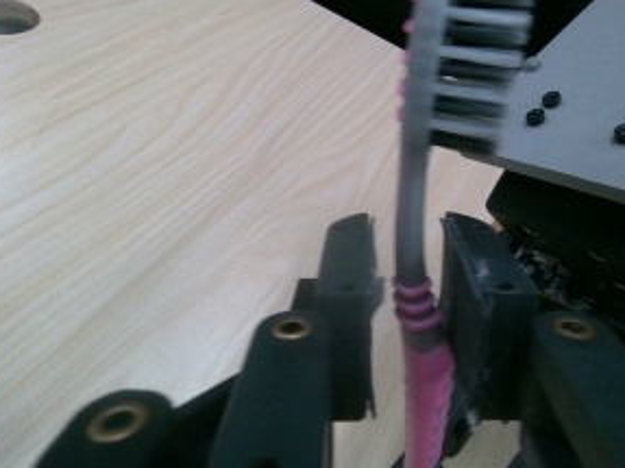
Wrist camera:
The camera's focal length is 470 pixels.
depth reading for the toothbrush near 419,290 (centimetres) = 9
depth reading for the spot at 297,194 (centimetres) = 31
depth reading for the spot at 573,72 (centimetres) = 11
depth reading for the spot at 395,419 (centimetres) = 23
